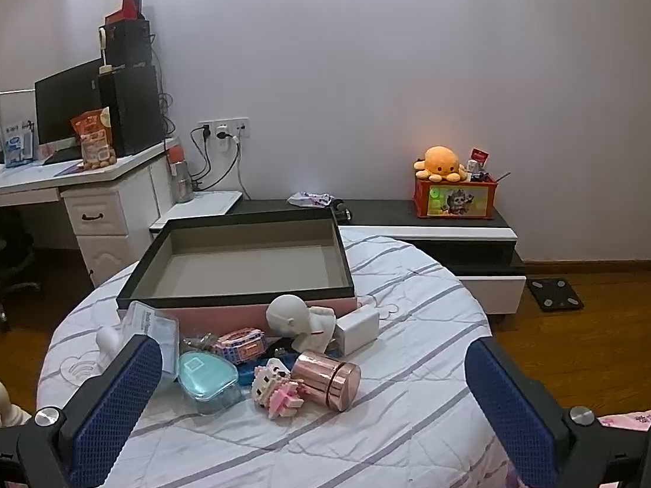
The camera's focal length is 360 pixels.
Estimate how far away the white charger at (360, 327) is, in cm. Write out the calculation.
True span ≈ 5.4 cm
Endpoints: (335, 341), (379, 318)
Span in the image = √((379 - 335)² + (341 - 318)²) = 50 px
Depth = focal length · true span / span in the image = 360 · 5.4 / 50 = 38.9 cm
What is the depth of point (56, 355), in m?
0.36
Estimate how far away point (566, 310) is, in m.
1.37
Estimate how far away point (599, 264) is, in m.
1.60
